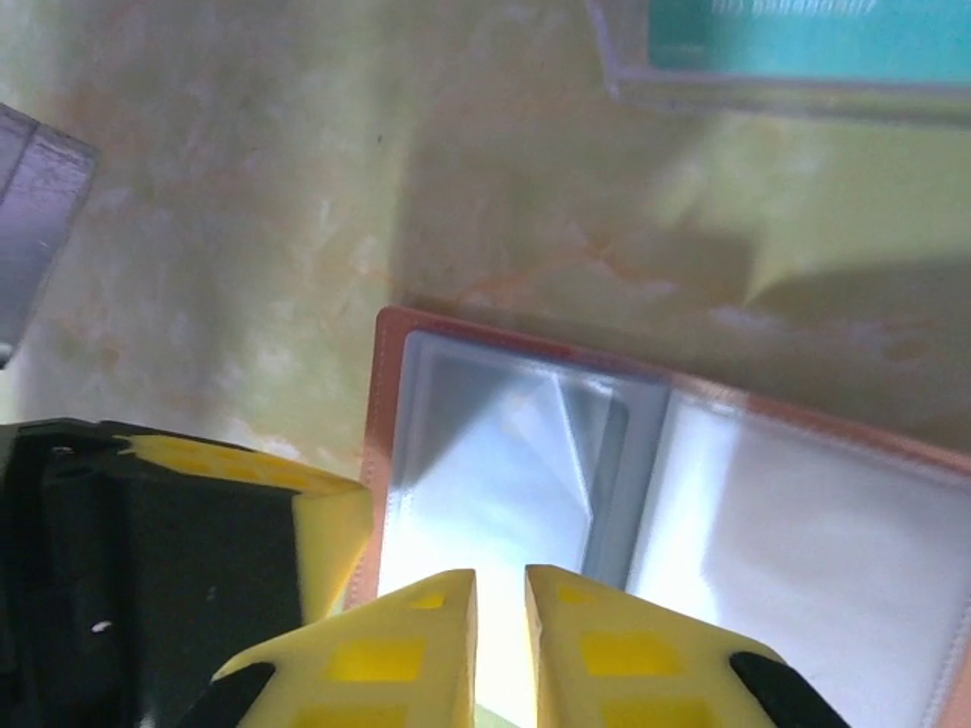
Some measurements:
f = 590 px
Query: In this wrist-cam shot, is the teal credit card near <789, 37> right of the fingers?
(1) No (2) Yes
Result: 2
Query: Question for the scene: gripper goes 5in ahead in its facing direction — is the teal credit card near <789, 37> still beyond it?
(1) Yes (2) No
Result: 2
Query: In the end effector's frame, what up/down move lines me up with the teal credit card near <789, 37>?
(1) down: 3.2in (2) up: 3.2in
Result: 2
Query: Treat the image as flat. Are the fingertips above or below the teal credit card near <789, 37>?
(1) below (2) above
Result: 1
